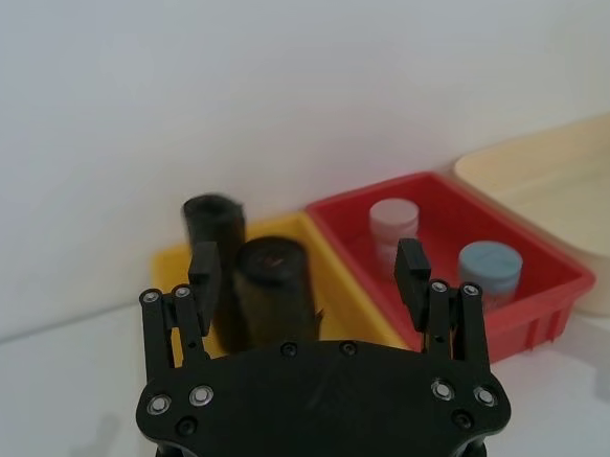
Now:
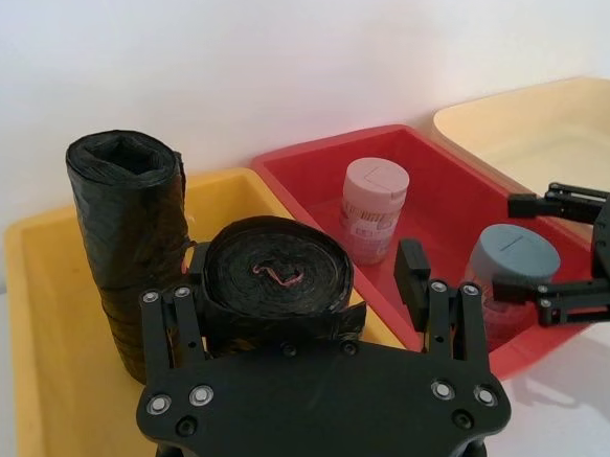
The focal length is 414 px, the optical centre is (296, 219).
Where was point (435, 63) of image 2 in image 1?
[451, 121]
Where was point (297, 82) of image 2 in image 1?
[333, 150]
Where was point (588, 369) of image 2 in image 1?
[582, 363]
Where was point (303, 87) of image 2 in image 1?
[338, 153]
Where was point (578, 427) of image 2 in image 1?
[559, 404]
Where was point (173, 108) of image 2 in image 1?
[247, 177]
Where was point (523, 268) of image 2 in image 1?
[489, 272]
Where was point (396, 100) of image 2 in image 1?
[420, 154]
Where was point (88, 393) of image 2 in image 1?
hidden
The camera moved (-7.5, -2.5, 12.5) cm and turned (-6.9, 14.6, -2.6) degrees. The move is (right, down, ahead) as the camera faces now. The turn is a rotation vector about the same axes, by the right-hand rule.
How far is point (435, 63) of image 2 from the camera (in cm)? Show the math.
Match in image 1: (451, 121)
Lens distortion: small
With the camera's turn undone = (451, 121) rotated by (6.9, -14.6, 2.6) degrees = (347, 79)
Shift in x = 347 - 435 = -88 px
Pixels from centre = 347 - 296 = 51 px
Depth = (focal length × move right - pixels from centre × move ahead) / shift = (414 × (-7.5) - 51 × 12.5) / (-88) = (-3105 - 637.5) / (-88) = -3742.5 / (-88) = 42.5 cm
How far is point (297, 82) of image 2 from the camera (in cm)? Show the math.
Match in image 1: (333, 150)
Lens distortion: small
With the camera's turn undone = (333, 150) rotated by (6.9, -14.6, 2.6) degrees = (231, 96)
Shift in x = 231 - 297 = -66 px
Pixels from centre = 231 - 296 = -65 px
Depth = (focal length × move right - pixels from centre × move ahead) / shift = (414 × (-7.5) - (-65) × 12.5) / (-66) = (-3105 - (-812.5)) / (-66) = -2292.5 / (-66) = 34.7 cm
